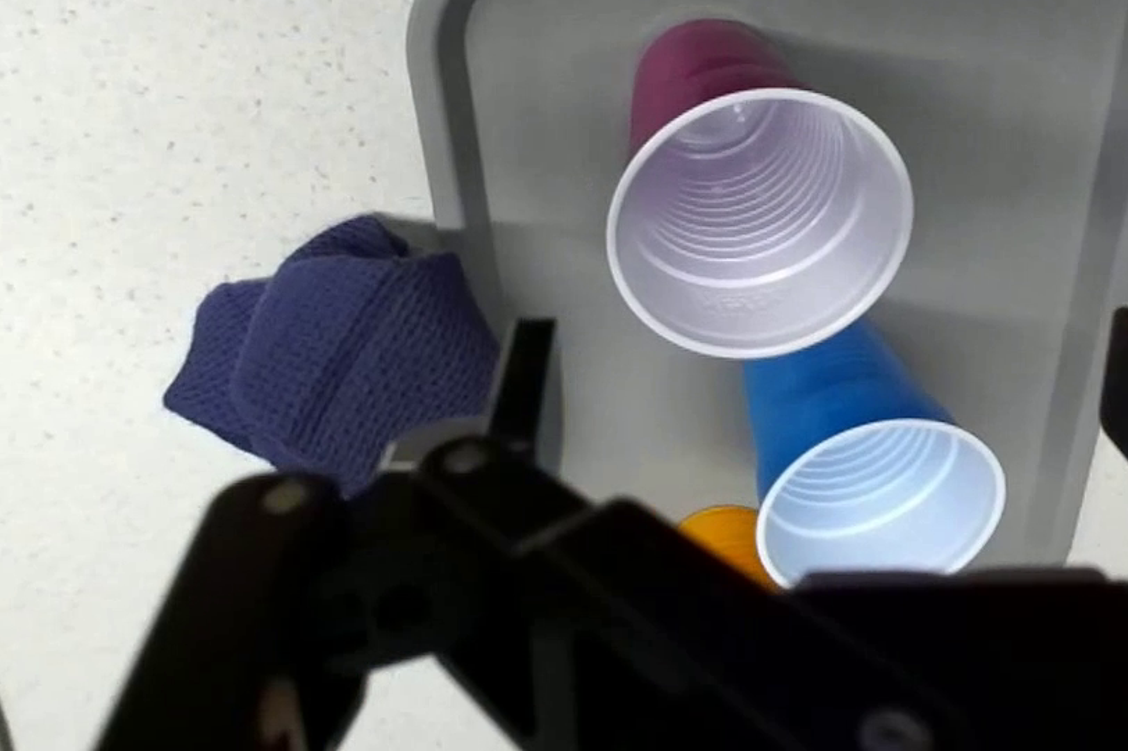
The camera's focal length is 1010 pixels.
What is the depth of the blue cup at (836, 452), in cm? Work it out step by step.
True span ≈ 8.2 cm
Opposite edges: (758, 459), (979, 440)
Apparent span = √((979 - 758)² + (459 - 440)²) = 222 px
Distance from the camera = focal length × true span / apparent span = 1010 × 8.2 / 222 = 37.3 cm
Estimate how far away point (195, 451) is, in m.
0.48
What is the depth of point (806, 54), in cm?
40.5
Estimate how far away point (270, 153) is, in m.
0.41
